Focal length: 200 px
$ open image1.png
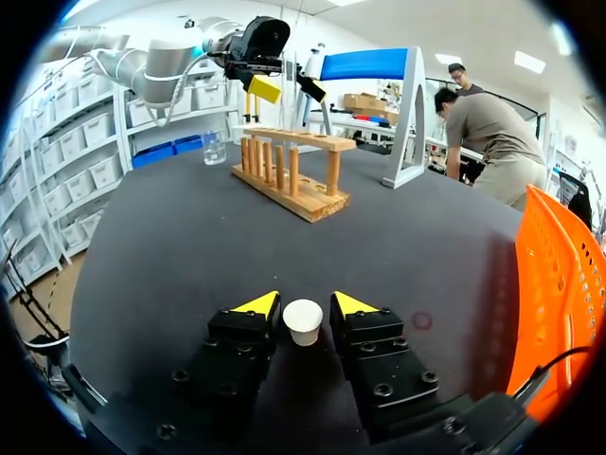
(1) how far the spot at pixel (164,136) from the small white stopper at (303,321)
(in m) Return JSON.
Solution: {"value_m": 2.440}
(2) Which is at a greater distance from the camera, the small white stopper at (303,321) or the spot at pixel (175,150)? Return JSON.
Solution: {"value": "spot at pixel (175,150)"}
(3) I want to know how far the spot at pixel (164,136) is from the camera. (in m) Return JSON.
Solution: {"value_m": 1.654}
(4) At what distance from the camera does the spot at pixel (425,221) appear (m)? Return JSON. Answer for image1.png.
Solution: {"value_m": 0.222}
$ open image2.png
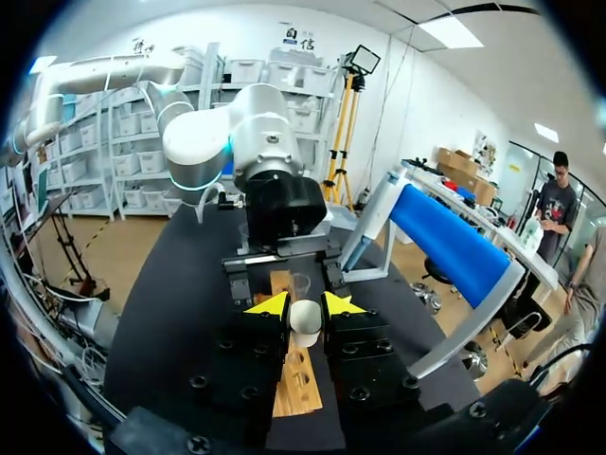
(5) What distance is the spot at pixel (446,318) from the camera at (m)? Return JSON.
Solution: {"value_m": 1.212}
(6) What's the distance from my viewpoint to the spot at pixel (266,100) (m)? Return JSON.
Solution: {"value_m": 0.256}
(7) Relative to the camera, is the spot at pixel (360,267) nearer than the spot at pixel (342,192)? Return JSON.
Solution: {"value": true}
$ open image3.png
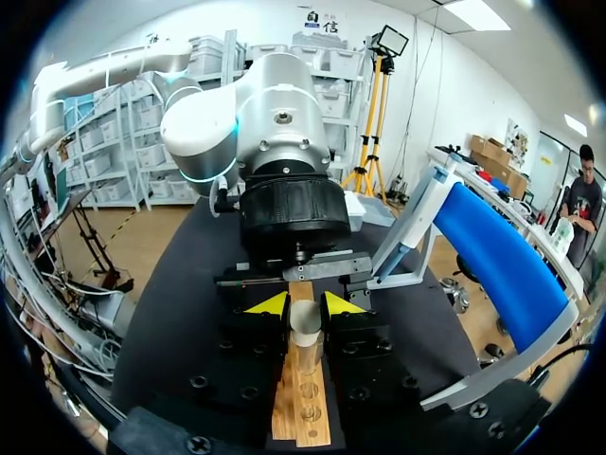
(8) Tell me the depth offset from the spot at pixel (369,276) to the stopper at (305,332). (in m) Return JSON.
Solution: {"value_m": -0.063}
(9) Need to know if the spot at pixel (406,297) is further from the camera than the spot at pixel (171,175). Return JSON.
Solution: {"value": false}
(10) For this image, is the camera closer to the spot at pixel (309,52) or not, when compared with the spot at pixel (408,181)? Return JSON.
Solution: {"value": true}
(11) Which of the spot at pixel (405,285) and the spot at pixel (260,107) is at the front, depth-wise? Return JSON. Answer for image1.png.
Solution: {"value": "spot at pixel (405,285)"}
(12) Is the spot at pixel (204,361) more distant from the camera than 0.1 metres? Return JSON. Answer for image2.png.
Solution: {"value": true}
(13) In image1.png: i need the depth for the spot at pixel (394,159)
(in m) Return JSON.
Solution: {"value_m": 0.300}
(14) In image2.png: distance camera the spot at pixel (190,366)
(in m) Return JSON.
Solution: {"value_m": 0.222}
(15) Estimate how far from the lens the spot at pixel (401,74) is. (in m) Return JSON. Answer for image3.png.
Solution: {"value_m": 1.692}
